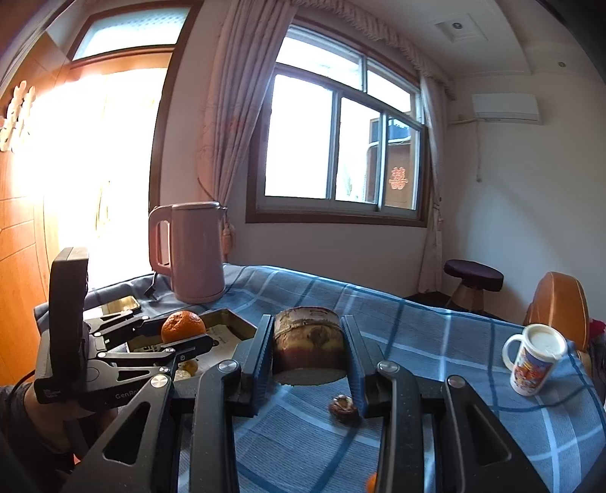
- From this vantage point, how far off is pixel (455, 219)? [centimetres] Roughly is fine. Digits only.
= 213
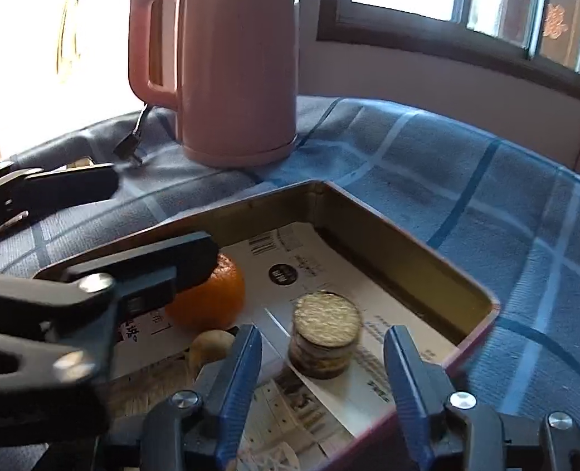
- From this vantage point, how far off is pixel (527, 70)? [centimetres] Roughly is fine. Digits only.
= 118
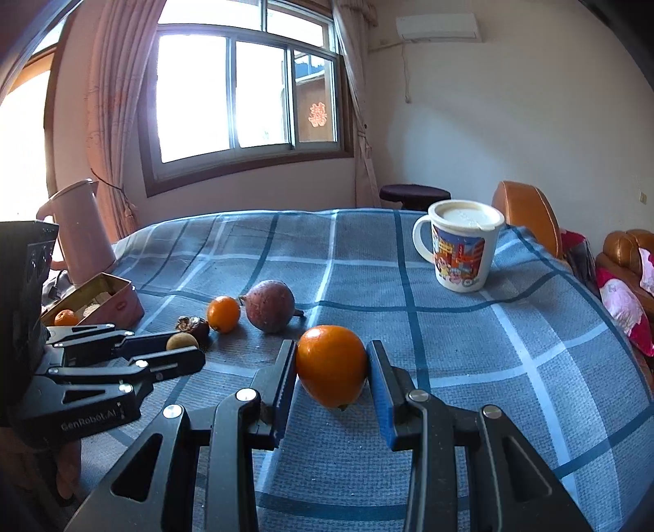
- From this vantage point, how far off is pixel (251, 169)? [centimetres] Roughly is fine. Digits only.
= 142
